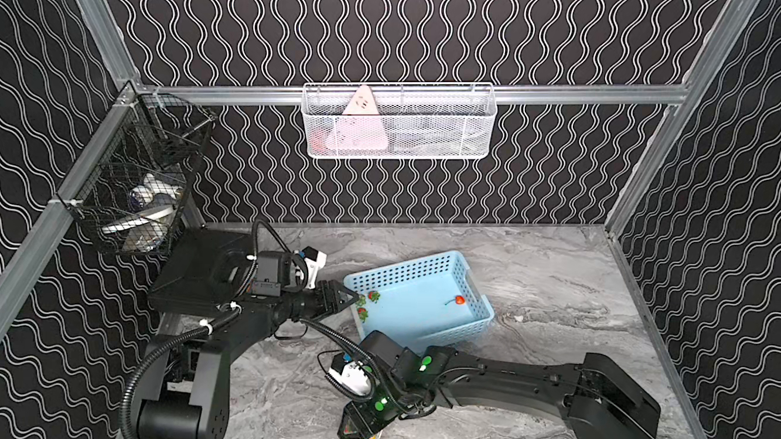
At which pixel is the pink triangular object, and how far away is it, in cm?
(360, 126), 87.4 cm
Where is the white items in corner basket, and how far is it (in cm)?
(154, 201), 88.4 cm
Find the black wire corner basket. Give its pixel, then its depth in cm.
(143, 163), 102.5 cm
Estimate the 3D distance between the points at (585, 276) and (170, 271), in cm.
103.4
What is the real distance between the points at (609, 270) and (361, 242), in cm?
64.7
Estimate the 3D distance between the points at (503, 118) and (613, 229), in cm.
49.2
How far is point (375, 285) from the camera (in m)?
1.060
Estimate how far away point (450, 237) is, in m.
1.207
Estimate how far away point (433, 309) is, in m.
1.079
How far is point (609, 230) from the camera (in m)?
1.245
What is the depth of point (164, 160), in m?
0.942
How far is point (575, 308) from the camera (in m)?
1.053
